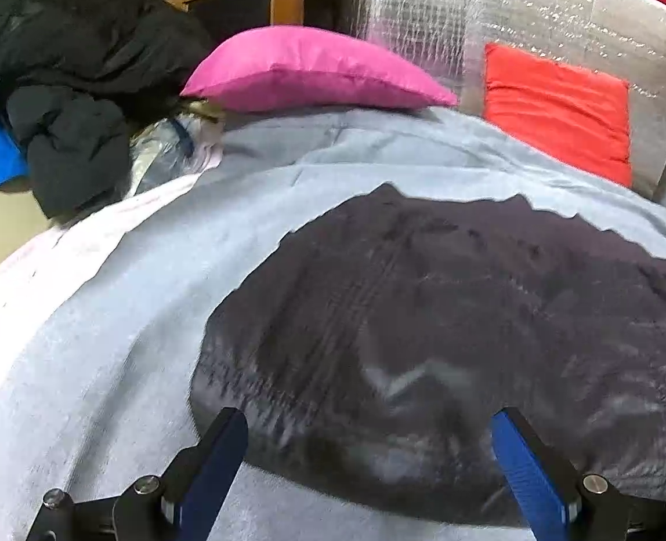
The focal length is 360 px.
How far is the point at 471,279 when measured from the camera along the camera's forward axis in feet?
0.69

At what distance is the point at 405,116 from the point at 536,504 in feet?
1.86

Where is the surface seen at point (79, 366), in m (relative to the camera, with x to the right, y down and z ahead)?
(-0.190, 0.063, 0.208)

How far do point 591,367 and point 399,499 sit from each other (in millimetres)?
120

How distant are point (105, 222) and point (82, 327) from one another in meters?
0.22

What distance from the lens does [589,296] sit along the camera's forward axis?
20.3 cm

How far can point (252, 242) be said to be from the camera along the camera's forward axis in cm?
32.4

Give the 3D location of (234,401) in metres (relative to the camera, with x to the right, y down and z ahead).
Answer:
(-0.044, 0.056, 0.143)

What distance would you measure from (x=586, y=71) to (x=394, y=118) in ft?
2.03

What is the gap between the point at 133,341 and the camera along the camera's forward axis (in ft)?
0.74

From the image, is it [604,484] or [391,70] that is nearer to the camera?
[604,484]

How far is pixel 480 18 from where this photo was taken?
702 millimetres

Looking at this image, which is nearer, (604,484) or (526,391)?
(604,484)

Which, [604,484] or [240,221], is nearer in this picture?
[604,484]

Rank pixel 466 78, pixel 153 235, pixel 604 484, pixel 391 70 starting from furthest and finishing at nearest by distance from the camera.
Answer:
pixel 466 78 > pixel 391 70 > pixel 153 235 > pixel 604 484

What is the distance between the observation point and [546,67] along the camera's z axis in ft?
2.19

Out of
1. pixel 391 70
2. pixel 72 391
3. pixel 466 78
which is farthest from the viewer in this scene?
pixel 466 78

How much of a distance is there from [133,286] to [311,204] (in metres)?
0.20

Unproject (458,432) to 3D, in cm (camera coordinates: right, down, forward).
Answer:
(5.0, 6.4, 12.5)

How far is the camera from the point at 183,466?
0.07 meters

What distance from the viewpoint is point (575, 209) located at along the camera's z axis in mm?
432

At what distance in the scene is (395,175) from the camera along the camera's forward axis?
467mm

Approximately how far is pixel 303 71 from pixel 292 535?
50.7 cm
